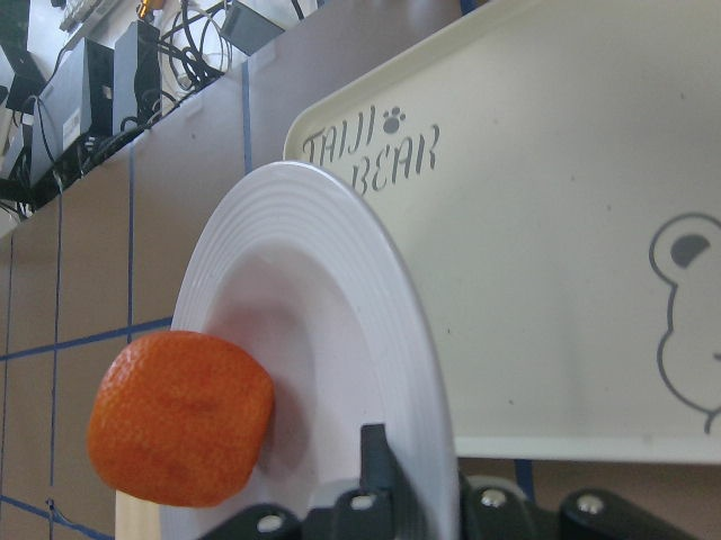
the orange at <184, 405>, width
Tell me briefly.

The orange at <184, 405> is roughly 3.0in across.

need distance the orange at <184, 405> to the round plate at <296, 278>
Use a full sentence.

Between the orange at <184, 405> and the round plate at <296, 278>, the distance is 3.3in.

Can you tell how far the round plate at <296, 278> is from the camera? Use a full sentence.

The distance from the camera to the round plate at <296, 278> comes out to 8.1in.

